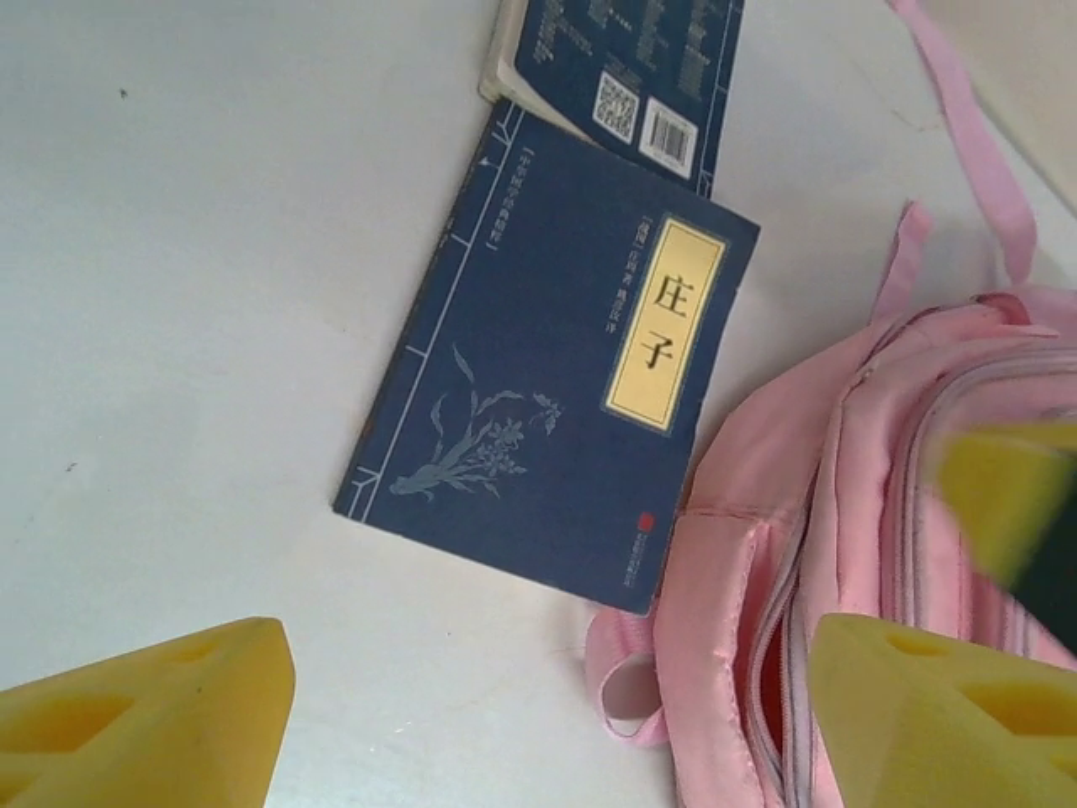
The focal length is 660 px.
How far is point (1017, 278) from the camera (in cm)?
51.2
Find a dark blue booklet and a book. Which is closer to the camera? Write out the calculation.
Dark blue booklet: at (525, 446), depth ≈ 26.8 cm
Book: at (630, 74), depth ≈ 31.5 cm
Comparison: 26.8 < 31.5
Closer: dark blue booklet
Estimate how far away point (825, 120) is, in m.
0.401
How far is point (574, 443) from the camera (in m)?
0.275
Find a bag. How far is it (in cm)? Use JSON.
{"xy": [813, 517], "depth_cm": 27.2}
